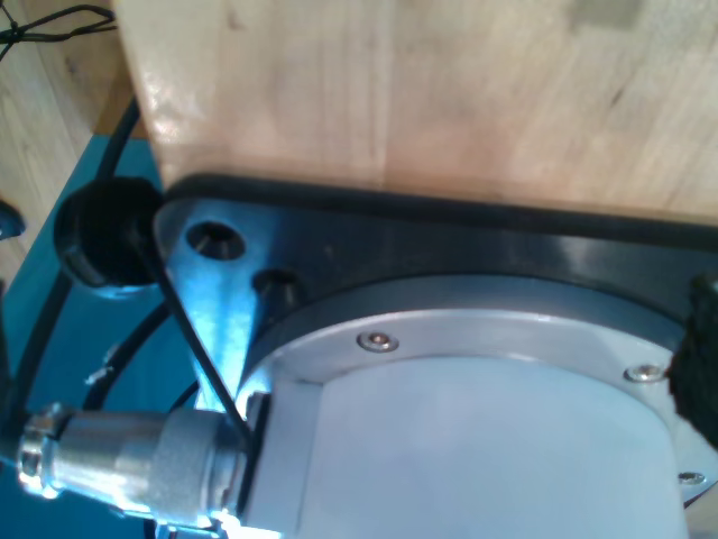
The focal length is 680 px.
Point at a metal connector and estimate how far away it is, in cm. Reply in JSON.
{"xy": [134, 462], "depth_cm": 14.7}
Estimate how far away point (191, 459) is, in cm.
14.5
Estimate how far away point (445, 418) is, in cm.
12.7
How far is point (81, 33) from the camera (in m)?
1.224
